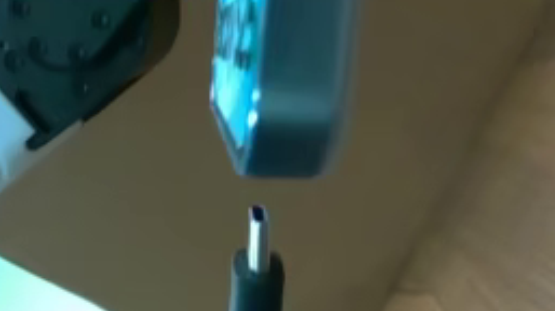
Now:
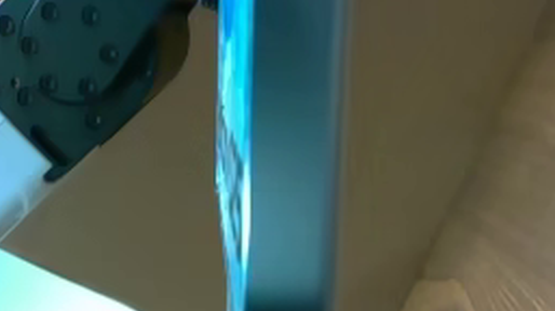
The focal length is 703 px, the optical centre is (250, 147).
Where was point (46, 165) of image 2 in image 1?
[29, 131]
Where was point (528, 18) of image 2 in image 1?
[515, 38]
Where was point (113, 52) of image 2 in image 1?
[99, 22]
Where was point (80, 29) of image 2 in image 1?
out of view
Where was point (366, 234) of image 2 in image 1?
[343, 245]
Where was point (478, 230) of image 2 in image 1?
[455, 246]
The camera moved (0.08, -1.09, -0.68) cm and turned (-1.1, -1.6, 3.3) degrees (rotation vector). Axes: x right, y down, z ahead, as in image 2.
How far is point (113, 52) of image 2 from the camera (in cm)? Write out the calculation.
Match in image 1: (99, 22)
Lens distortion: small
With the camera's turn undone = (99, 22) rotated by (1.1, 1.6, -3.3) degrees = (112, 17)
Parallax in y = 17 − 52 = -35 px
Pixels from centre = 17 − 147 = -130 px
Depth = (focal length × move down − pixels from centre × move ahead) / parallax = (703 × (-1.09) − (-130) × (-0.68)) / (-35) = (-766.27 − 88.4) / (-35) = -854.67 / (-35) = 24.4 cm
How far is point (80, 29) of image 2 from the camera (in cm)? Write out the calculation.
Match in image 1: out of view, so can't triangulate
Depth ≈ 23.5 cm
